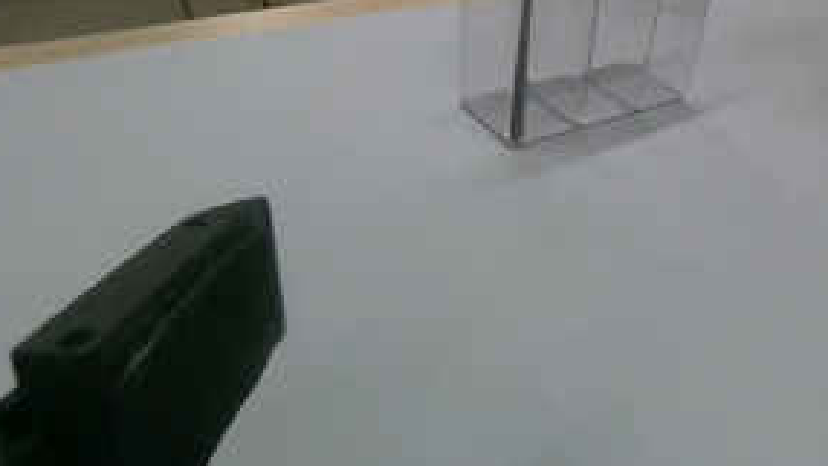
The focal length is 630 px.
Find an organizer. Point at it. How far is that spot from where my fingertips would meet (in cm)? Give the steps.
Where the fingertips would meet: pixel (561, 221), depth ≈ 11.4 cm
Organizer: pixel (612, 21), depth ≈ 30.6 cm
Ahead = object depth - fingertip depth = 30.6 - 11.4 = 19.2 cm
Right of the fingertips ≈ 4.1 cm
Down from the fingertips ≈ -8.4 cm
Distance = sqrt(ahead^2 + right^2 + down^2) = sqrt(19.2^2 + 4.1^2 + (-8.4)^2) = 21.4 cm
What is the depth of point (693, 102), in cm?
37.4
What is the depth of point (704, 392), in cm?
20.7
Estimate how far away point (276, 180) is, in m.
0.286
